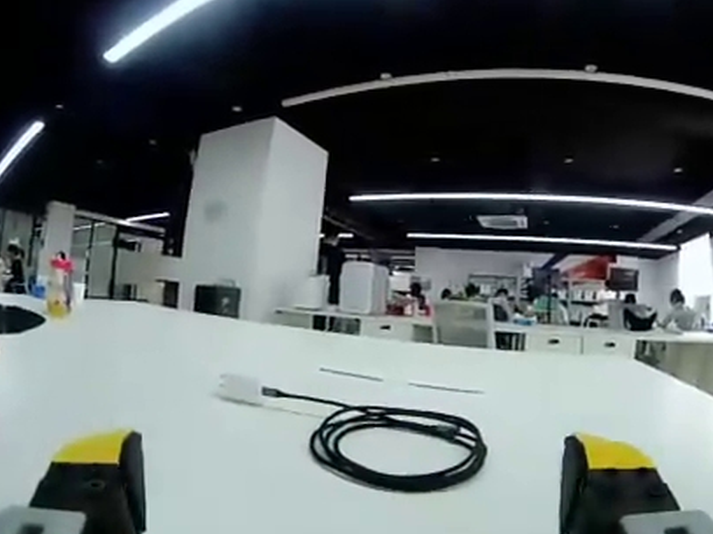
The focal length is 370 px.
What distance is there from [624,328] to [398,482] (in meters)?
3.44

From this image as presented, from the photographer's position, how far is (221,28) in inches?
89.17

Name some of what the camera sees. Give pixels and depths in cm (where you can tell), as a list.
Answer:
- orange bottle [53, 284]: 81.5 cm
- cable coil [398, 445]
- adapter [240, 389]: 40.7 cm

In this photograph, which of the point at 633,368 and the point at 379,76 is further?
the point at 379,76

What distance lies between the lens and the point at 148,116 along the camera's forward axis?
11.212ft

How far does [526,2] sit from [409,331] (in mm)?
2490

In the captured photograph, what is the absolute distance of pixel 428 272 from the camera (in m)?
5.85

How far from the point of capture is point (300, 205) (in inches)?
151.00

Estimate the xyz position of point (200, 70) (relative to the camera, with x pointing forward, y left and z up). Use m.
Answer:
(2.767, 1.386, 1.775)

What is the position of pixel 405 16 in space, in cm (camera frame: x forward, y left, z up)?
(214.1, -34.7, 175.8)

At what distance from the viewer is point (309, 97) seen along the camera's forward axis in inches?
125.75

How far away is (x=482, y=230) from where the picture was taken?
5527mm

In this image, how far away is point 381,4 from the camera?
6.715 feet

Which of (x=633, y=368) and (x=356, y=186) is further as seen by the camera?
(x=356, y=186)

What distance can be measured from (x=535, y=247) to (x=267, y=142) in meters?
4.35

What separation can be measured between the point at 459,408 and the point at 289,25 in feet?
9.12

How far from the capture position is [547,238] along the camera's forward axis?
17.728 feet

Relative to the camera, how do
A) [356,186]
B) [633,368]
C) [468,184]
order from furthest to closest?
[356,186] → [468,184] → [633,368]
